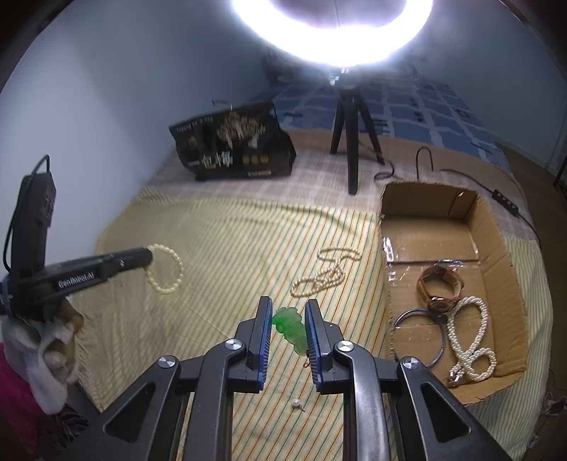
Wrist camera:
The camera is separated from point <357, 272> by 262 mm.
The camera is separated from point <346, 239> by 291 mm.
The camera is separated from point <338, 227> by 303 mm.
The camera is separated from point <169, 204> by 420 mm.
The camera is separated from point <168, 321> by 273 mm.
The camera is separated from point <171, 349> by 249 mm.
